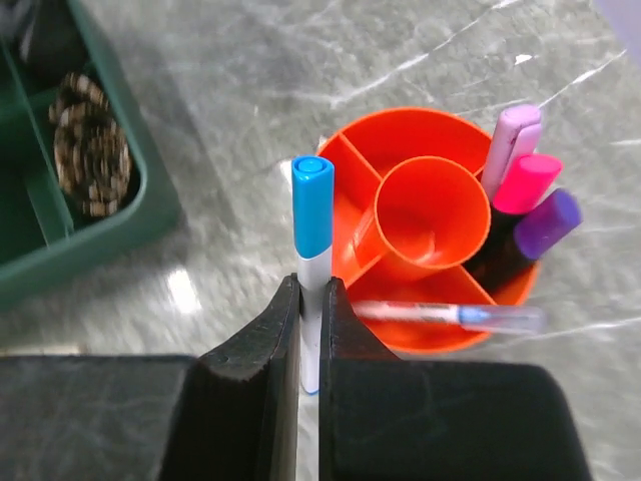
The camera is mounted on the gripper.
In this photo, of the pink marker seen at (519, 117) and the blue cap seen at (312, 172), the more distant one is the pink marker.
